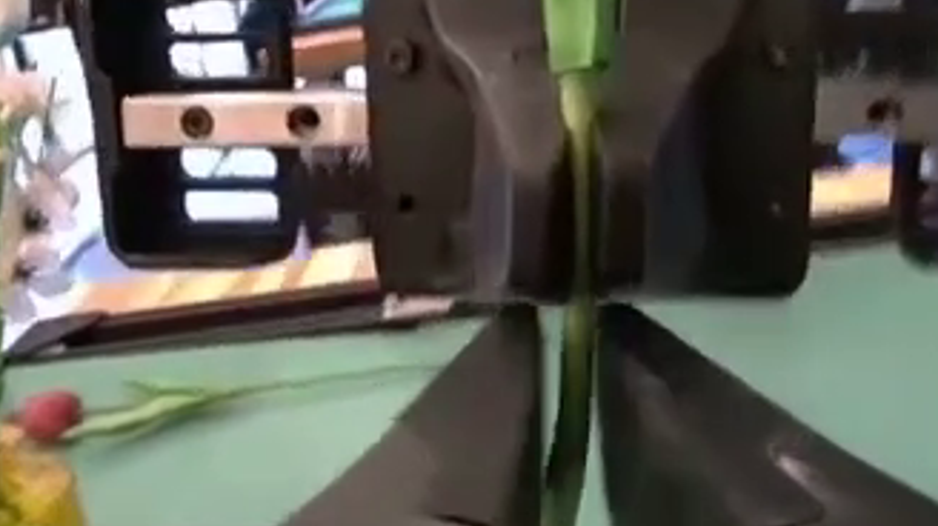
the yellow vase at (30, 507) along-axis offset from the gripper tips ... 243 millimetres
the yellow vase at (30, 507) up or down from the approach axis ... down
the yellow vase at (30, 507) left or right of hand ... left
